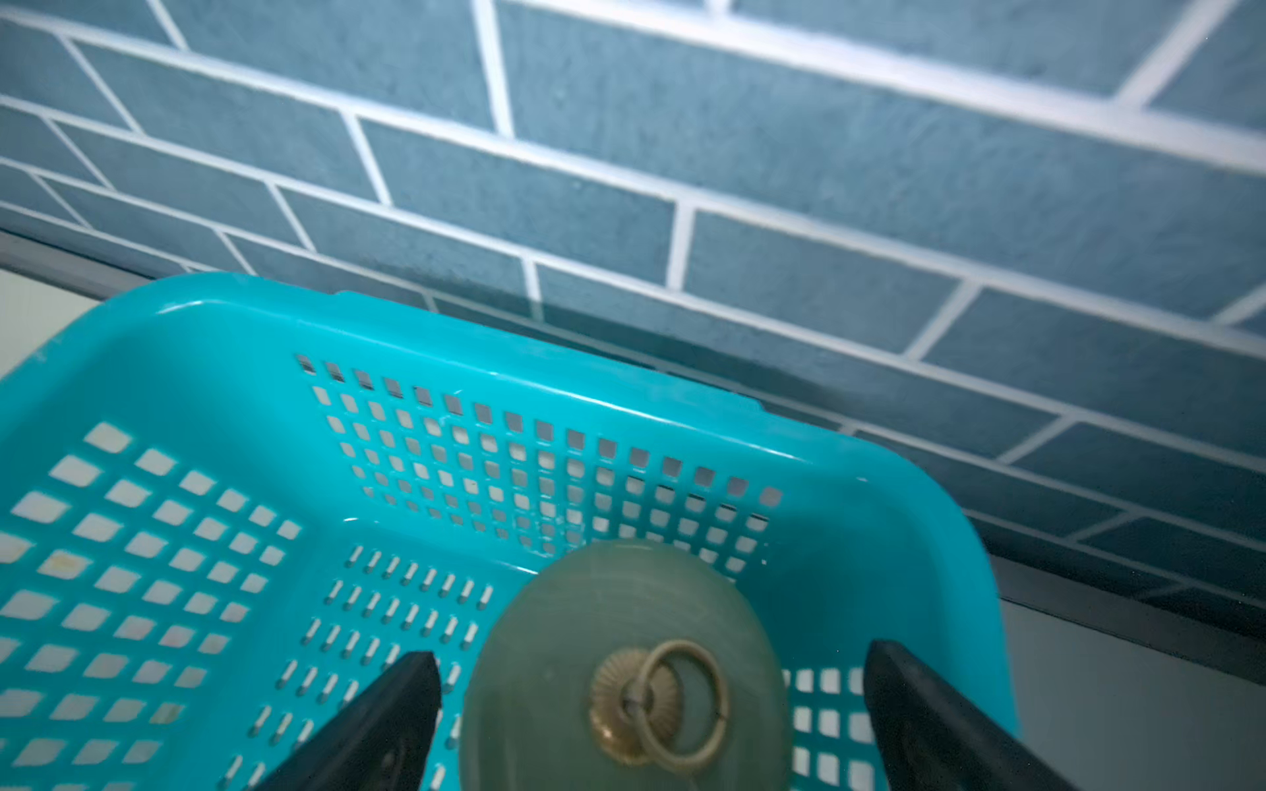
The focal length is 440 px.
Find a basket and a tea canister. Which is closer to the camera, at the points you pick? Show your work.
Basket: pixel (205, 328), depth ≈ 14.2 cm
Tea canister: pixel (616, 610), depth ≈ 11.7 cm
Comparison: 11.7 < 14.2
Answer: tea canister
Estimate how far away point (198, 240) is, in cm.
25.7
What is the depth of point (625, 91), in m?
0.135
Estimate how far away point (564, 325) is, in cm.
22.2
